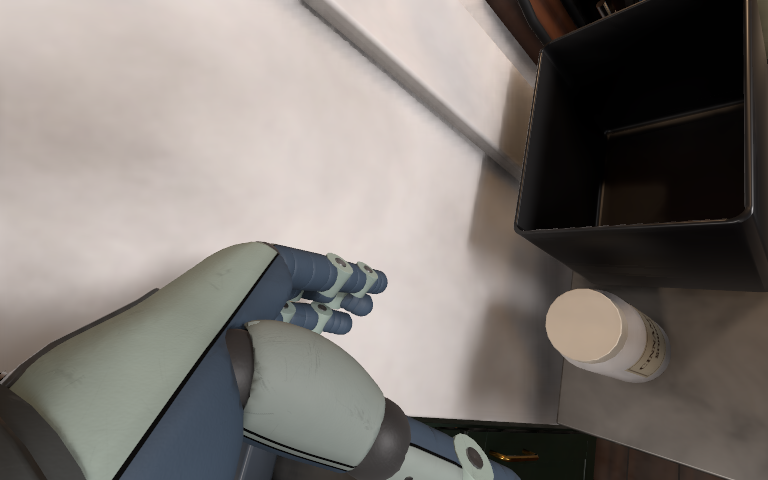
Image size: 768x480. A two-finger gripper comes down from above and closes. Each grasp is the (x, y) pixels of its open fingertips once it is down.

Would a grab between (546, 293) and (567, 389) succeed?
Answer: No

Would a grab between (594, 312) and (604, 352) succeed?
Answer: No

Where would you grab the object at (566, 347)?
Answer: [[587, 284], [613, 386]]

